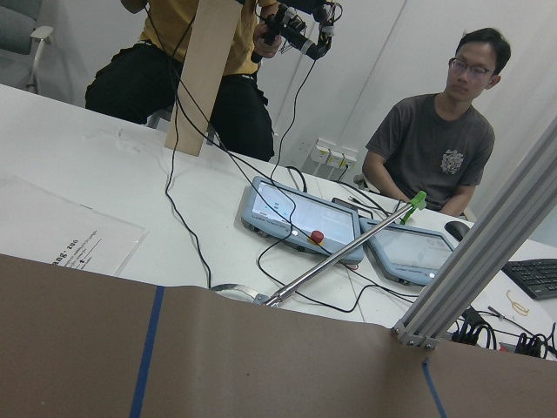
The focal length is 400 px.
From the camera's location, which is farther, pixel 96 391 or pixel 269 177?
pixel 269 177

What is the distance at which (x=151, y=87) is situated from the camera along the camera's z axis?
1.287 m

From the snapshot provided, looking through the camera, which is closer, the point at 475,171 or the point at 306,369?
the point at 306,369

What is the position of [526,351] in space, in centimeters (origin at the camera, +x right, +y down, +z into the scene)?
(50.8, 28.7, 82.5)

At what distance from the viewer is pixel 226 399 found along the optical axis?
446 mm

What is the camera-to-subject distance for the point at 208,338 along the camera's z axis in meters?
0.502

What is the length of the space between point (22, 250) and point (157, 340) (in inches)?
12.81

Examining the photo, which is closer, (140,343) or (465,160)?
(140,343)

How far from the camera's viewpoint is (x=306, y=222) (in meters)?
0.968

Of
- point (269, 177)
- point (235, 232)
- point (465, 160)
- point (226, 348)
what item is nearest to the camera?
point (226, 348)

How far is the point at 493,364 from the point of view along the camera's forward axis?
2.179 feet

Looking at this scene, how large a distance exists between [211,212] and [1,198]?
0.395m

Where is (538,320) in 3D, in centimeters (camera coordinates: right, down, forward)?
(67.8, 28.7, 105.5)

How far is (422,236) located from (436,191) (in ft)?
2.305

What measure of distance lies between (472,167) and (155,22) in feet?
4.489

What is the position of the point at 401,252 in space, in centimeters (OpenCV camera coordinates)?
(31.1, 10.3, 102.6)

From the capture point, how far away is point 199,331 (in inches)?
19.92

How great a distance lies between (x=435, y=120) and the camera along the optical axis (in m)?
1.677

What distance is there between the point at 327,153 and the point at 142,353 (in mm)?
2197

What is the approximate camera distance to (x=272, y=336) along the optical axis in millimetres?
542

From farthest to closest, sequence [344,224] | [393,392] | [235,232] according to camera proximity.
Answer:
[344,224]
[235,232]
[393,392]

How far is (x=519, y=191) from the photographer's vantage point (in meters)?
0.499

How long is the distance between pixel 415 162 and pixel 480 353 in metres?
1.175
